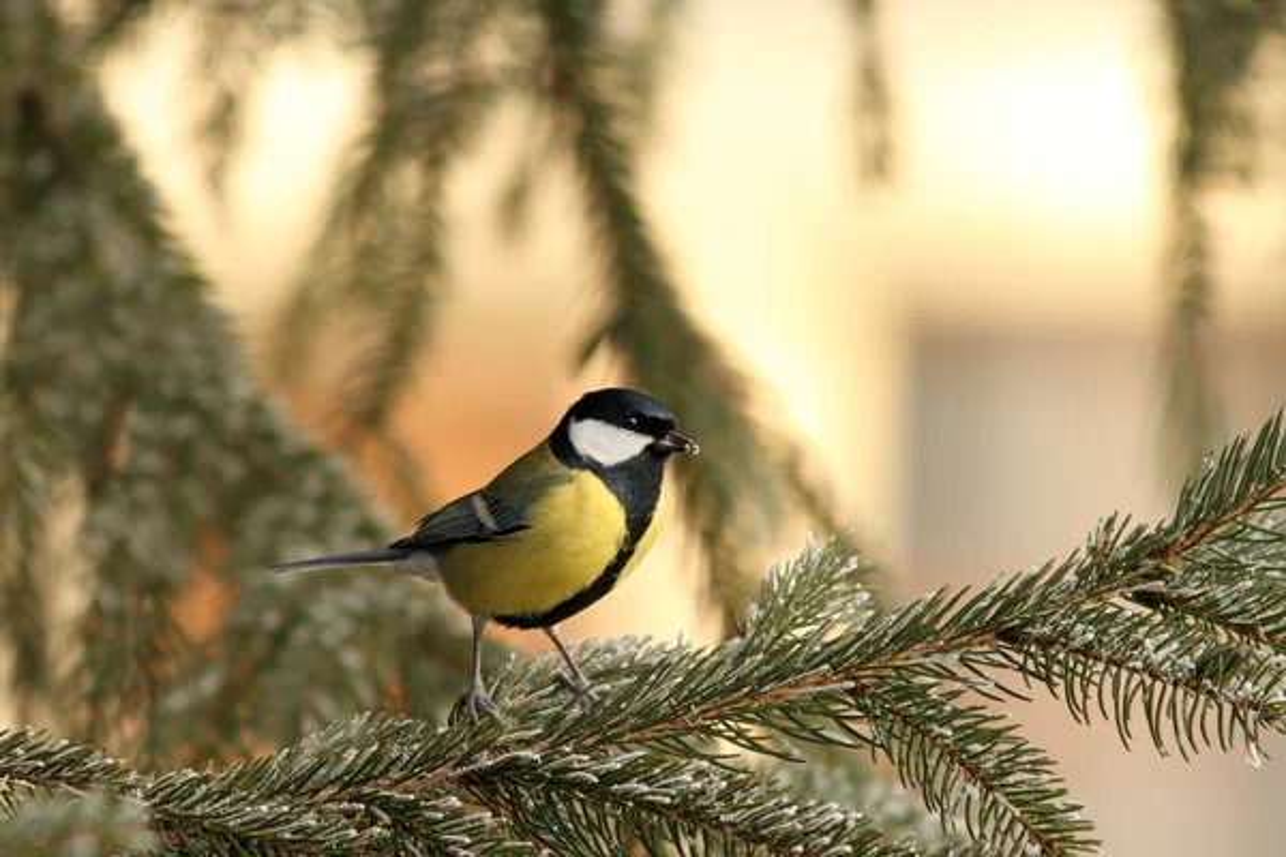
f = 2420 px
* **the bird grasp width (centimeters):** 7
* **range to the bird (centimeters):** 71
